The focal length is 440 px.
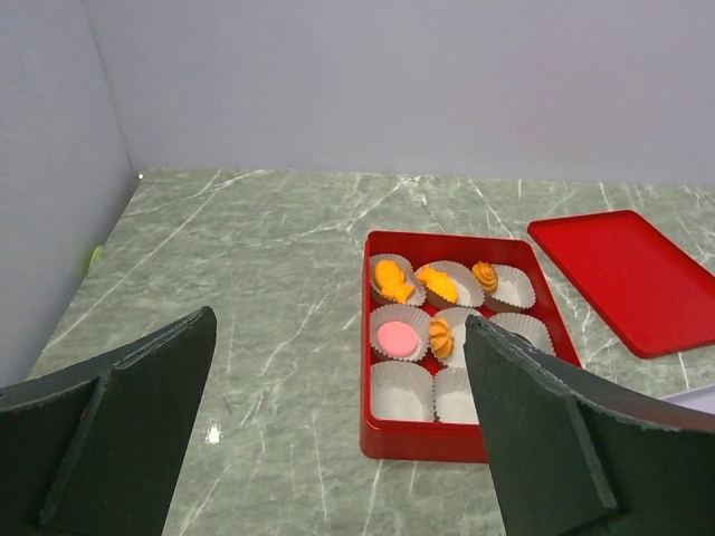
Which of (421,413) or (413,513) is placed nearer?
(413,513)

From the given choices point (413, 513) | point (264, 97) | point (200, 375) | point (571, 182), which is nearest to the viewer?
point (200, 375)

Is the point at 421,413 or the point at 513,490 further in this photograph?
the point at 421,413

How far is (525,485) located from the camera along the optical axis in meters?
0.097

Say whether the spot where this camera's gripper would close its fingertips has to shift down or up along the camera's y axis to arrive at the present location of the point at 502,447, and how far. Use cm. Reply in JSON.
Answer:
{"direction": "down", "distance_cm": 2.8}

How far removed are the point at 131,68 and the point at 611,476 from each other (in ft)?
2.403

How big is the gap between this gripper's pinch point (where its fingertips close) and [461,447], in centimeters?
26.8

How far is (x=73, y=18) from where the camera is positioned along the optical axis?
0.540 metres

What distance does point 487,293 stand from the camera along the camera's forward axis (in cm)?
51.1

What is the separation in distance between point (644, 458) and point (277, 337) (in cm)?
43.8

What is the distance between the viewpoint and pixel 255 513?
13.67 inches

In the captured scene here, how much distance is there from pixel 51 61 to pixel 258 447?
1.599 ft

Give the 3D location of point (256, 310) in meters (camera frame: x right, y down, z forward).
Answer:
(-0.114, 0.046, 0.502)

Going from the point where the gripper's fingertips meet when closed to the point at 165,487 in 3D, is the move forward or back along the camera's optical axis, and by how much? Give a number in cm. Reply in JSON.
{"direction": "back", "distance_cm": 3.6}

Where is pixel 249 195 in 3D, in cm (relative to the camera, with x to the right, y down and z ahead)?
(-16.2, -11.4, 66.6)

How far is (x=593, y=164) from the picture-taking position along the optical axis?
0.751 metres

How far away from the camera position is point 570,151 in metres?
0.733

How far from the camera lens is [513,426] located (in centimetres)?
10.5

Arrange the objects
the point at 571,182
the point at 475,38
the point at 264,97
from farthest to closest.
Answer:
the point at 571,182 → the point at 264,97 → the point at 475,38

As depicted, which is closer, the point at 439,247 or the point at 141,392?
the point at 141,392

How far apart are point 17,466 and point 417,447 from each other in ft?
1.118

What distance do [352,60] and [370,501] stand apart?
560mm

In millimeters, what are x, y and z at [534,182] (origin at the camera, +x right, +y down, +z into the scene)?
(309, -153, 753)

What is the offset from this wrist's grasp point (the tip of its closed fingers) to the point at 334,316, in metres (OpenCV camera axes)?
(-0.019, 0.035, 0.353)

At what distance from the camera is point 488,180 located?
2.447 ft

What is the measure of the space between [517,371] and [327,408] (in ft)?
1.115

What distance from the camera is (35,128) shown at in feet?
1.527
